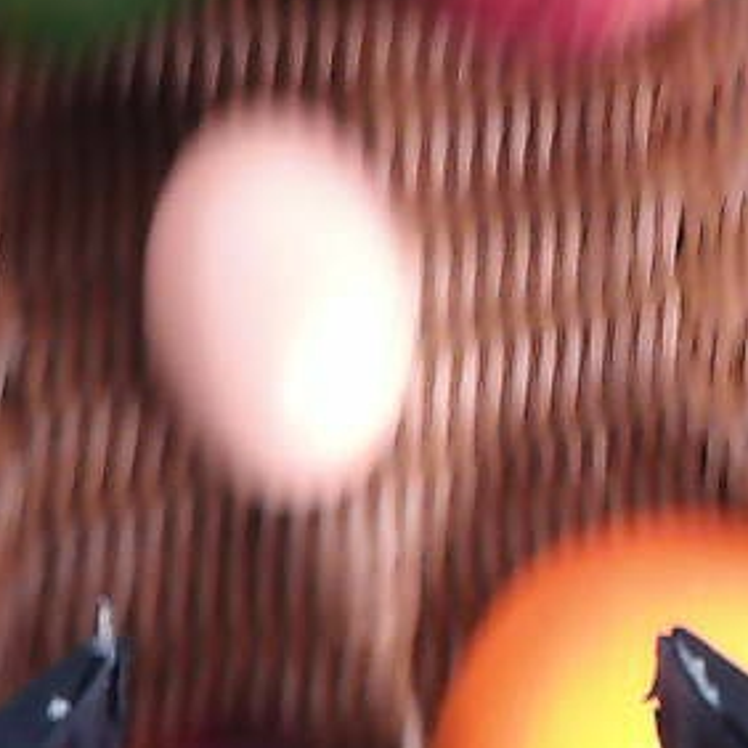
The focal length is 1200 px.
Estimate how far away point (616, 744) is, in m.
0.17
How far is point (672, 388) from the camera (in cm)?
23.7
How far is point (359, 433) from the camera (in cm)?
19.2
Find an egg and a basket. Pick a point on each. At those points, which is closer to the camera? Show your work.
Egg: at (282, 269), depth ≈ 18.6 cm
Basket: at (730, 263), depth ≈ 22.8 cm
Compare the depths: 18.6 < 22.8
Answer: egg
